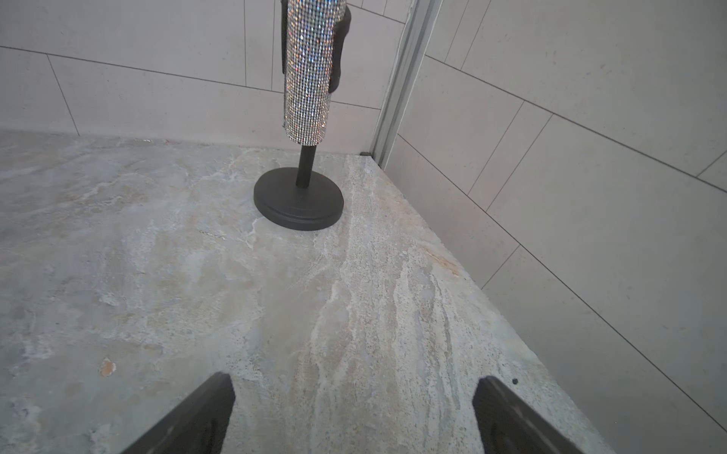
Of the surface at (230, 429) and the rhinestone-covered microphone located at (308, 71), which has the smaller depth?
Closer: the surface at (230, 429)

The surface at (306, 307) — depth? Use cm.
It's about 22.6cm away.

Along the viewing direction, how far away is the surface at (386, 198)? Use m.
I'd estimate 0.384m.

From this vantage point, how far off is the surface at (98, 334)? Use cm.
17.4cm, roughly.

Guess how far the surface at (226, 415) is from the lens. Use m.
Looks like 0.087m.

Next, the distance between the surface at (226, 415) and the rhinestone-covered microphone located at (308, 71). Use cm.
Roughly 22.3cm in a straight line.

